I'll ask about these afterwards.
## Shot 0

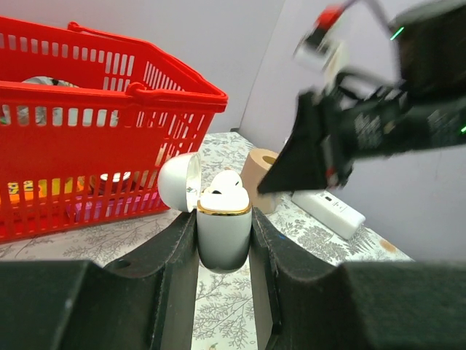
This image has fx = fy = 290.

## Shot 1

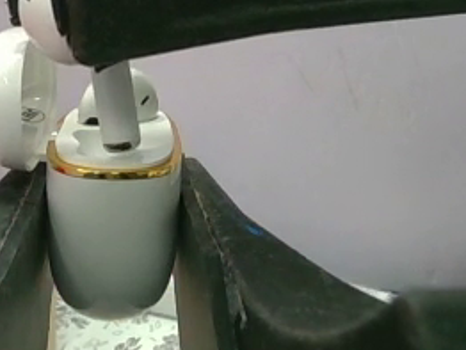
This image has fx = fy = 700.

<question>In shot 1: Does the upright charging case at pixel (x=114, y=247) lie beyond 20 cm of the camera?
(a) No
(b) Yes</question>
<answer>(a)</answer>
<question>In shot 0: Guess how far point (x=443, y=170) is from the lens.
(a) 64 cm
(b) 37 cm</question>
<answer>(a)</answer>
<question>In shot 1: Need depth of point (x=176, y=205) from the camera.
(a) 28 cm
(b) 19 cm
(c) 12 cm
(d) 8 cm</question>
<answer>(c)</answer>
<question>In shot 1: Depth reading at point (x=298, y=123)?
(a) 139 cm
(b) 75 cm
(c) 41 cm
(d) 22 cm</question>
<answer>(b)</answer>
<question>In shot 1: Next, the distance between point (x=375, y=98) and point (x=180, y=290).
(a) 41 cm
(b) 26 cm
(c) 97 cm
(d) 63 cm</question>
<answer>(d)</answer>
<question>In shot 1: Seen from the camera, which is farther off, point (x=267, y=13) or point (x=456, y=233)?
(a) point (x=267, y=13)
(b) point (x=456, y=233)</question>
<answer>(b)</answer>
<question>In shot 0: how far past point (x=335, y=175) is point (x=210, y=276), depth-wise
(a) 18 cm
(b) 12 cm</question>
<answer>(a)</answer>
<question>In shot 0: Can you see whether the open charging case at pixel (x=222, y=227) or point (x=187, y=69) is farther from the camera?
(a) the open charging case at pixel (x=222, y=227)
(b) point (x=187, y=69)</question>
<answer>(b)</answer>
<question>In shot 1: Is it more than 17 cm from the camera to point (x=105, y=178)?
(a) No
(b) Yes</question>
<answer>(a)</answer>
